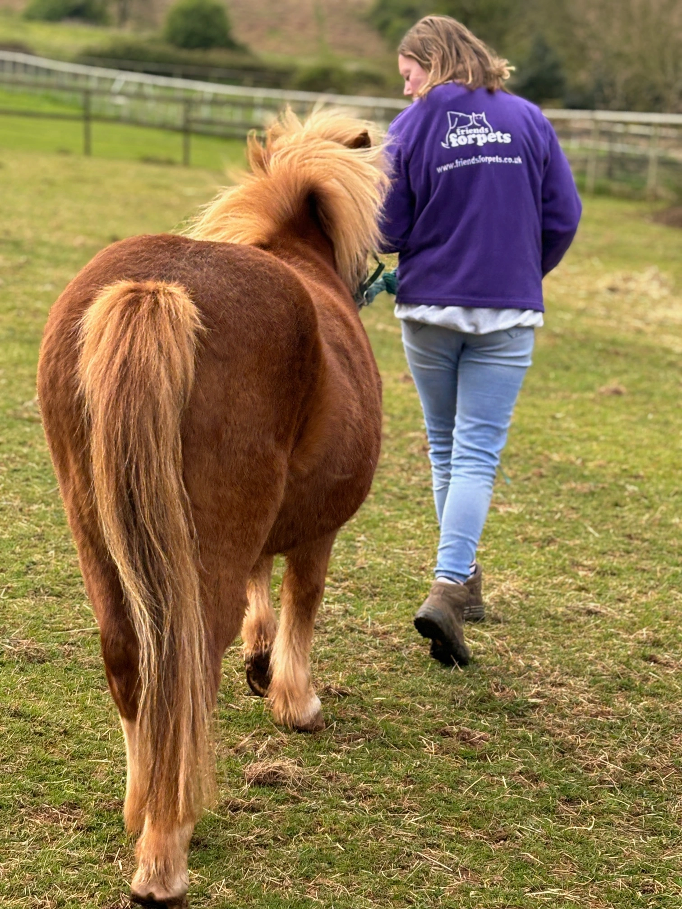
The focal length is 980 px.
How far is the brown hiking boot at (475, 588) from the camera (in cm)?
353.5
